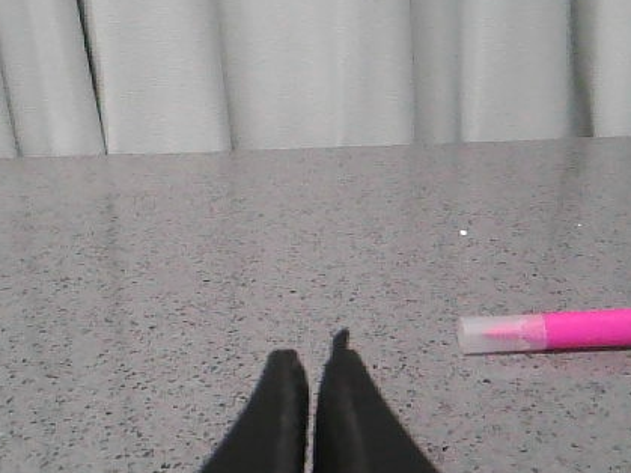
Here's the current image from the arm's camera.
- between pixel (131, 303) and pixel (386, 15) which is further from camera
- pixel (386, 15)
- Estimate the camera's range to pixel (82, 48). I need it in inches.
- roughly 23.3 inches
- what depth is pixel (192, 21) at
I need it in inches.
- roughly 23.0 inches
- Measure how far pixel (235, 89) and pixel (82, 48) are from each other. I need it in inches.
- roughly 5.1 inches
- Tell me the distance from the viewpoint to pixel (235, 89). I need it in inches.
- roughly 25.1 inches
